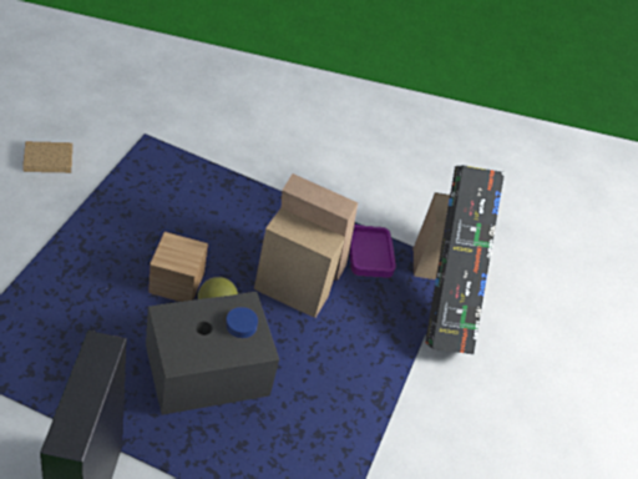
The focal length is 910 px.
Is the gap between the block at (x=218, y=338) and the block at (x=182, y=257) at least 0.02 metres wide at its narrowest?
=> Yep
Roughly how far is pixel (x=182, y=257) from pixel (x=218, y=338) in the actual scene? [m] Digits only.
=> 0.12
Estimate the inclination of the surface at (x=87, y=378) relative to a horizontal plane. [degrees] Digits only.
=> 0
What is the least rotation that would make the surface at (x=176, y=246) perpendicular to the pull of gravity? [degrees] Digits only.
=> 0
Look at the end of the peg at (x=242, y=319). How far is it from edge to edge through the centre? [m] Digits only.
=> 0.03
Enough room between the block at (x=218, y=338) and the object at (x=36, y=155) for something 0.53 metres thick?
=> Nope
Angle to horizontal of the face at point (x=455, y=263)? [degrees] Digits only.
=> 45
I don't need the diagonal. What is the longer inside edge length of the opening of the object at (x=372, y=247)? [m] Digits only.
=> 0.06
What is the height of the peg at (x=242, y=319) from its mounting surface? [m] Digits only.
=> 0.01
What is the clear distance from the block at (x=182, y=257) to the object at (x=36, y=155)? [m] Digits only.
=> 0.17
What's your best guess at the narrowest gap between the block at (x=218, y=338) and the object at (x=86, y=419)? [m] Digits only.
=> 0.05
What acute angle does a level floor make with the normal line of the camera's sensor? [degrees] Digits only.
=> 47
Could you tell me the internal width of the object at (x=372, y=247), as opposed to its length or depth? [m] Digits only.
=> 0.04
